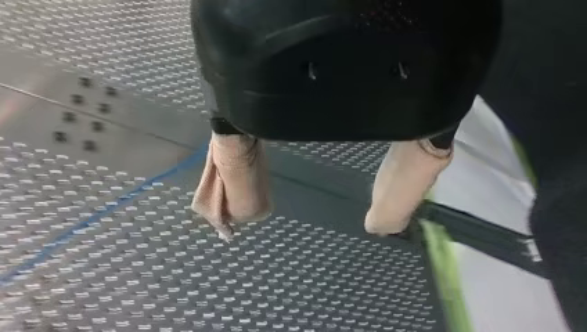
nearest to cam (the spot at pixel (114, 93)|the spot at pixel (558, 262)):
The spot at pixel (114, 93).
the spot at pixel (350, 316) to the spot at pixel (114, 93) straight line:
399 millimeters.
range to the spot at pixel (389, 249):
619 millimeters.
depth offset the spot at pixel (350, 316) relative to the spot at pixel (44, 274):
146 millimeters.
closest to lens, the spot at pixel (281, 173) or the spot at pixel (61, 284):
The spot at pixel (61, 284).
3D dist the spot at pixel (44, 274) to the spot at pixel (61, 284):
16 millimeters.
